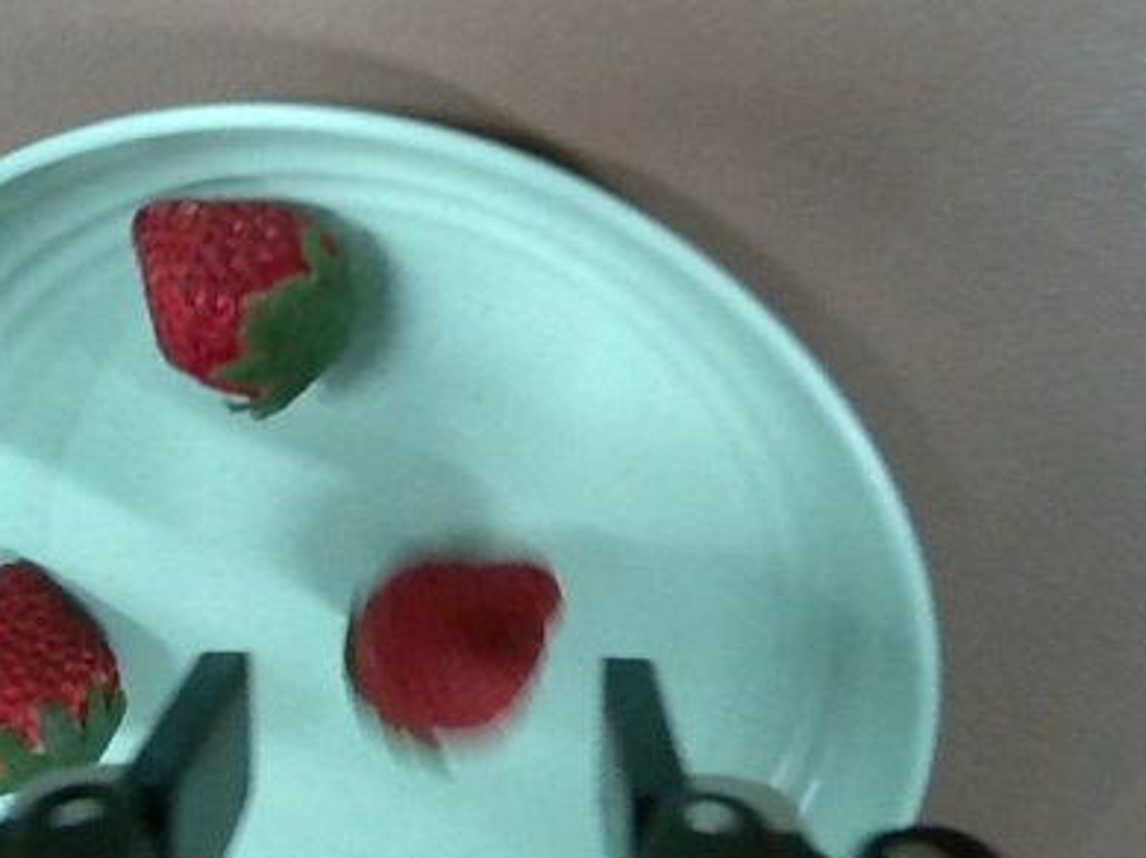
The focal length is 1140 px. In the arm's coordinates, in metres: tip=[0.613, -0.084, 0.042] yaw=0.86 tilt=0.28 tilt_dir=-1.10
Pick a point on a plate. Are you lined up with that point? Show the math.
Plate: at (565, 389)
Where the gripper would land: (445, 660)
Offset right in the picture ~ 0.019 m
Offset up in the picture ~ 0.041 m
Picture right, in the arm's axes = (cos(yaw), sin(yaw)) = (cos(0.86), sin(0.86)) = (0.652, 0.758)
Picture up, in the arm's axes = (-sin(yaw), cos(yaw)) = (-0.758, 0.652)
Move = offset right * picture right + offset up * picture up = 0.019 * (0.652, 0.758) + 0.041 * (-0.758, 0.652) = (-0.019, 0.041) m
Target = tip + move = (0.613, -0.084) + (-0.019, 0.041) = (0.594, -0.043) m
Length of the move = sqrt((-0.019)**2 + 0.041**2) = 0.045 m
Lined up (within 0.02 m)? 0.045 >= 0.02, so no
